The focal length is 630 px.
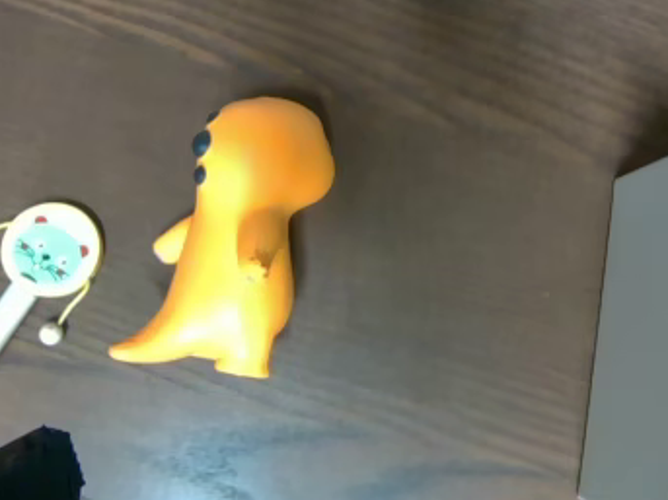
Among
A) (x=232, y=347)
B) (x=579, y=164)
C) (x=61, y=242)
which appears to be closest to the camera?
(x=232, y=347)

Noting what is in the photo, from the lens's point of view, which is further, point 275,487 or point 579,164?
point 579,164

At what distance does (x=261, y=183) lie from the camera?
0.979 ft

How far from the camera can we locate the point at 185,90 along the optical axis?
363 mm

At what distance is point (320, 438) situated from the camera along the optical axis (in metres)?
0.348

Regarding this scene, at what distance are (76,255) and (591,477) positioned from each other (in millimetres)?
302

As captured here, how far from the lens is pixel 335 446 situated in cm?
34.8

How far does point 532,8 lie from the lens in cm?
37.5

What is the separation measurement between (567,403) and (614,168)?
14.2cm

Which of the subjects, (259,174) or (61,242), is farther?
(61,242)

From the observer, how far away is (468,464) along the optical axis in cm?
35.0

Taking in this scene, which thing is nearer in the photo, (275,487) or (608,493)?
(608,493)

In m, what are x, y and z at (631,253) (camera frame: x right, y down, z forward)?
(0.163, 0.002, 0.336)

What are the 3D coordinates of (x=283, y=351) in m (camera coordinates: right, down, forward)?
(-0.027, 0.056, 0.351)

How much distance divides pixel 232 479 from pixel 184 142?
18.7 centimetres

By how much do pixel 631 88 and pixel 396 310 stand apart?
198mm

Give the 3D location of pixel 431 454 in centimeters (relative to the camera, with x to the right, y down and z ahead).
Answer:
(5.4, 11.3, 34.9)

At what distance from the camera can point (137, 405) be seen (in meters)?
0.346

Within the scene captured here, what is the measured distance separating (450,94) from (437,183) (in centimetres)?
5.5

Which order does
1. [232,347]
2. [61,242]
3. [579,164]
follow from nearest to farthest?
[232,347] < [61,242] < [579,164]

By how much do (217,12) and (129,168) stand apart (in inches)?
4.07

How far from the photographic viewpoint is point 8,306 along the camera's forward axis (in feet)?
1.112

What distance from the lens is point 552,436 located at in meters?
0.353
